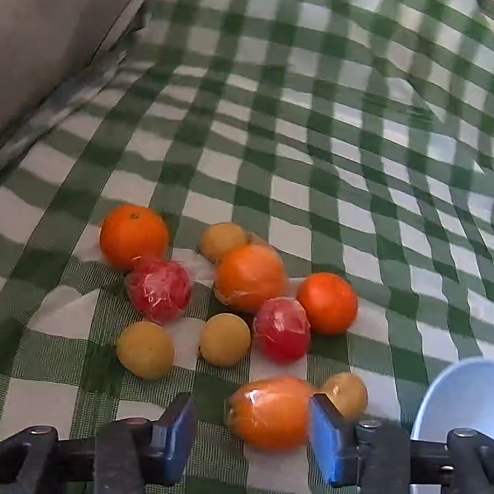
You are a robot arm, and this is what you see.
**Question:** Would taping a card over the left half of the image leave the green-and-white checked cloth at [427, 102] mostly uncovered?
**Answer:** yes

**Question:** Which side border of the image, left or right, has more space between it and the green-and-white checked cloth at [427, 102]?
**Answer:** left

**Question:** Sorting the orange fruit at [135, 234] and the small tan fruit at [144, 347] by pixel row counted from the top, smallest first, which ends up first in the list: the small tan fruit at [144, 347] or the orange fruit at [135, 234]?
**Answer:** the orange fruit

